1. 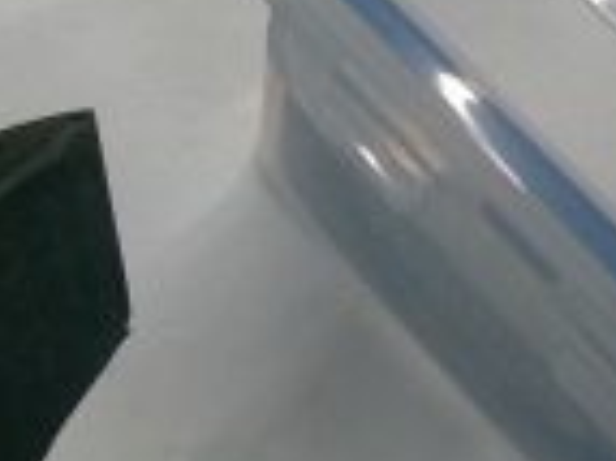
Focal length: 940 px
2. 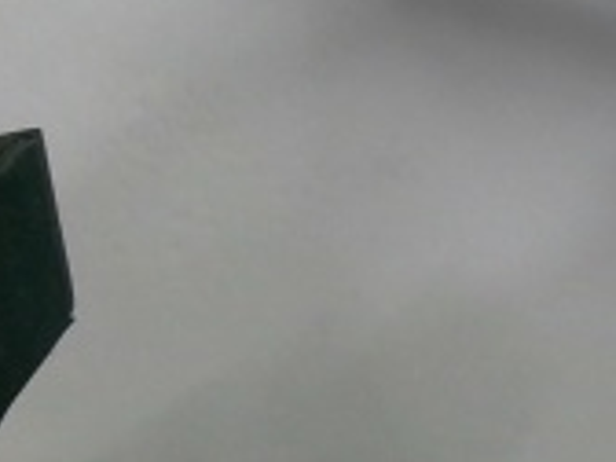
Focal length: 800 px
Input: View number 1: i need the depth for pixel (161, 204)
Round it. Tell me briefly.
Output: Approximately 17 cm.
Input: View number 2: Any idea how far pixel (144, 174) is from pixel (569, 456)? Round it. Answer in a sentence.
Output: It comes to 9 cm.
